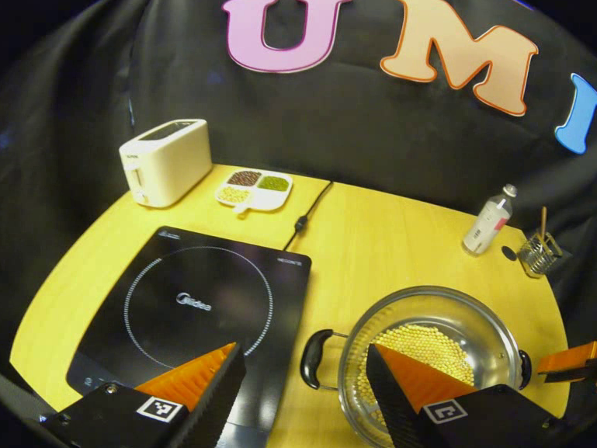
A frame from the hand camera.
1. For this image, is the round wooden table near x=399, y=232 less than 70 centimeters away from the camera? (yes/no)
yes
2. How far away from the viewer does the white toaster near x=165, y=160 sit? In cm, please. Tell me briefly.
About 41.9 centimeters from the camera.
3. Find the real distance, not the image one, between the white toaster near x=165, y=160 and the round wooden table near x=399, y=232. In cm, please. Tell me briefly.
About 50.1 centimeters apart.
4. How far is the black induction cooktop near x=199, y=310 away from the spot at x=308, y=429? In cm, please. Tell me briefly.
Just about 20.8 centimeters.
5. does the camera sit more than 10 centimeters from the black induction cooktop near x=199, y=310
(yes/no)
yes
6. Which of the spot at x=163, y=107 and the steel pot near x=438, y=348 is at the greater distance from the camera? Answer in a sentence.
The spot at x=163, y=107 is more distant.
